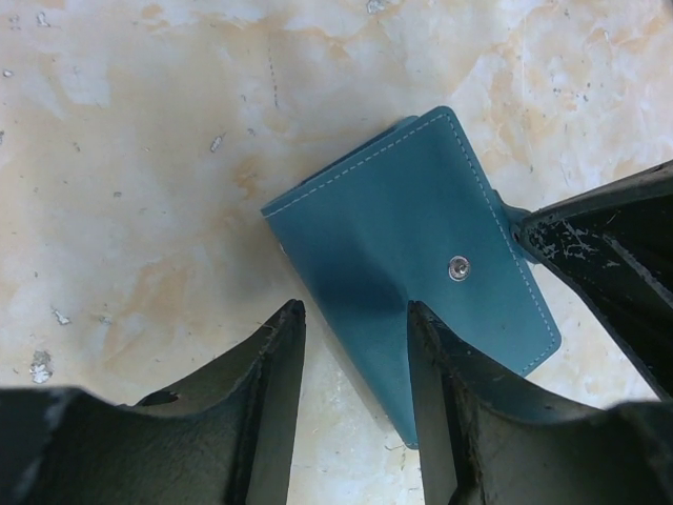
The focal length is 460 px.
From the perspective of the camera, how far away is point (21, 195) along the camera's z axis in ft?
0.44

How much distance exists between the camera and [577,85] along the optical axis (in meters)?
0.22

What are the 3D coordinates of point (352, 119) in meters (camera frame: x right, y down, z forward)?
(0.006, -0.051, 0.174)

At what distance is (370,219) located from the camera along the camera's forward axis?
0.15m

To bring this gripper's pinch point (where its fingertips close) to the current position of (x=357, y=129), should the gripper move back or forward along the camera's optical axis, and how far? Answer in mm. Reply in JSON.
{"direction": "forward", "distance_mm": 26}

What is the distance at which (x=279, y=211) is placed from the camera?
0.14 metres

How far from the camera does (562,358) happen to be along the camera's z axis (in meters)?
0.22

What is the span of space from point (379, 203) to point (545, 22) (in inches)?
5.64

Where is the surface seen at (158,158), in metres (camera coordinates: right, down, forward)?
(-0.057, -0.030, 0.147)

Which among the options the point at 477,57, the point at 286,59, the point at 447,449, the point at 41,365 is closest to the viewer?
the point at 447,449

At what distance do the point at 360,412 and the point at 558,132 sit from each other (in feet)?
0.53

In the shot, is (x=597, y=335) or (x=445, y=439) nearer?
(x=445, y=439)

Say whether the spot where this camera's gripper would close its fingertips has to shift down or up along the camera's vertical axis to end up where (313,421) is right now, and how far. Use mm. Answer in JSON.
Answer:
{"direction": "down", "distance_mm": 43}

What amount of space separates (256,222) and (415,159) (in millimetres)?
59

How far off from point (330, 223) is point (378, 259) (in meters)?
0.02

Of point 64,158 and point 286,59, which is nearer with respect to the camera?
point 64,158

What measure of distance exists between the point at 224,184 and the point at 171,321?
1.90 inches

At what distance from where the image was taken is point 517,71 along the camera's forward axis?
0.680ft

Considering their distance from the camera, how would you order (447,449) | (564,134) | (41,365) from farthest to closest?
(564,134), (41,365), (447,449)

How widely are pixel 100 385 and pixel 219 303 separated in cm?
4.3

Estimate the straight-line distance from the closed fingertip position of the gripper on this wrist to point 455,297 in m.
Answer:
0.04

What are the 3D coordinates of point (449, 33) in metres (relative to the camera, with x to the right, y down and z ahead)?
(0.049, -0.094, 0.192)

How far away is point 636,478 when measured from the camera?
3.2 cm

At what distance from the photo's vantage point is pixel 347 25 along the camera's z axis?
17.4 centimetres

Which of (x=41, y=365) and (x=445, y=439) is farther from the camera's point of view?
(x=41, y=365)

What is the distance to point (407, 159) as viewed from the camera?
15.4cm

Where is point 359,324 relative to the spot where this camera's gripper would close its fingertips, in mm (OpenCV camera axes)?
(2, 5, 5)
